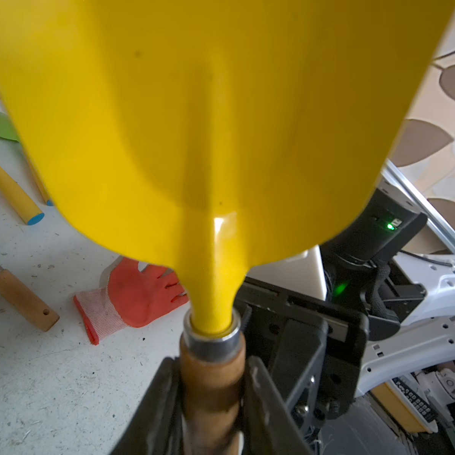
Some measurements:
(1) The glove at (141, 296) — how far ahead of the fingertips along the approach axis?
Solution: Around 25.4 centimeters.
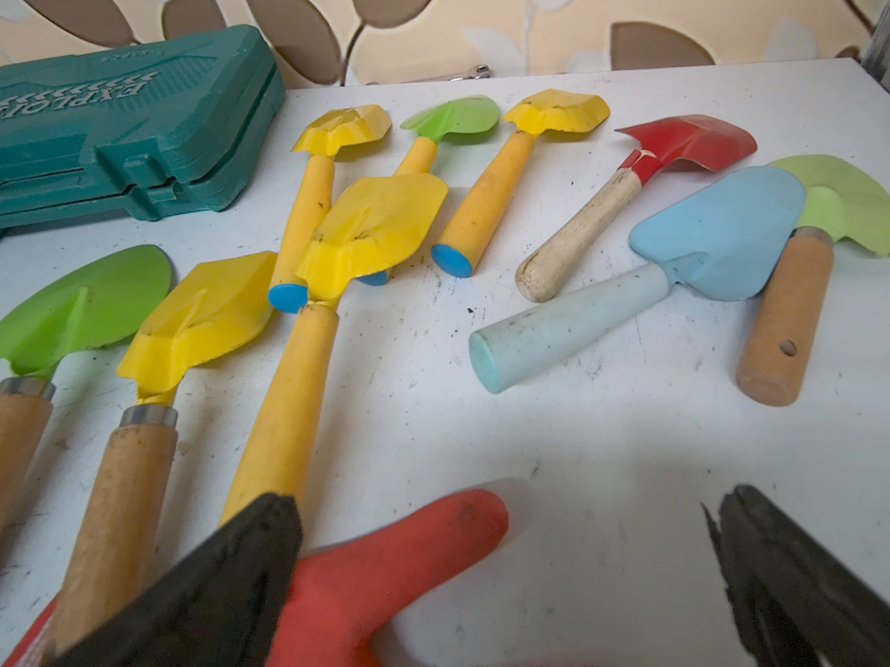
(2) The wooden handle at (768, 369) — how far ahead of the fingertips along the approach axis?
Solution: Around 7.5 centimeters.
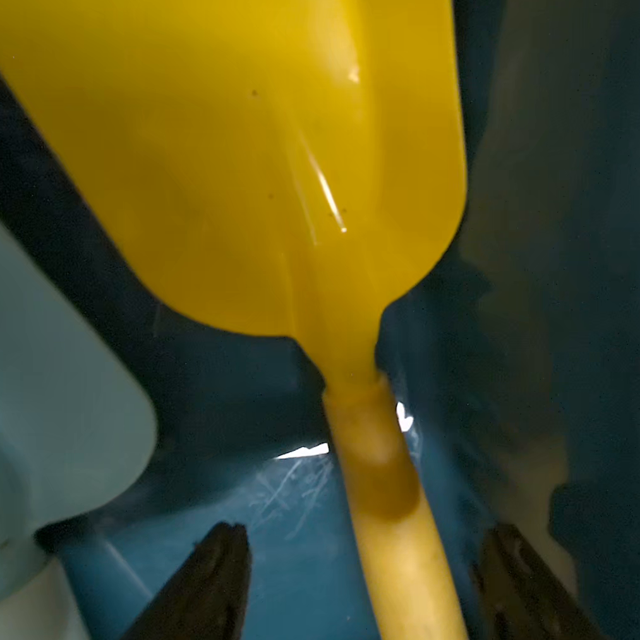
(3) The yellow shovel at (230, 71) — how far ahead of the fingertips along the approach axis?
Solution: Around 2.1 centimeters.
